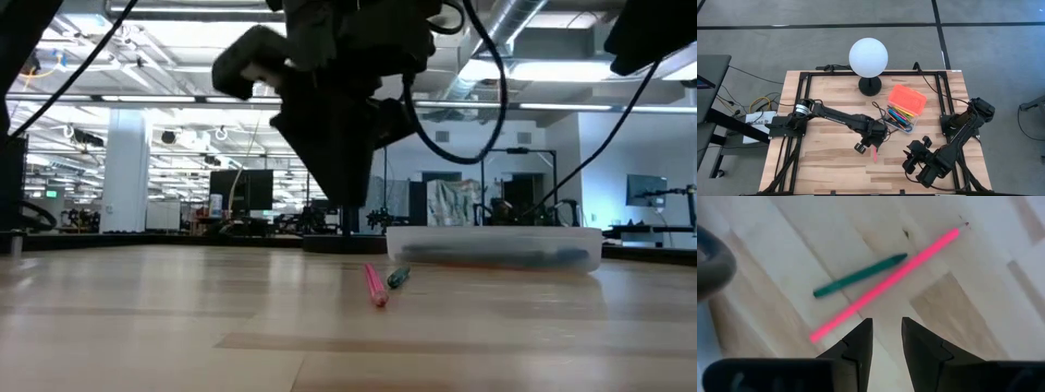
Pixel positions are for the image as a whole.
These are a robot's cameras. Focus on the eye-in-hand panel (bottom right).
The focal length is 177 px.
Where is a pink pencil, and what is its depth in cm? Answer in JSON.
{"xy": [887, 282], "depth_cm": 16.0}
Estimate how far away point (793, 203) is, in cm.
15.3
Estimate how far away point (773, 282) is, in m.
0.160
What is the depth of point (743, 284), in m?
0.160
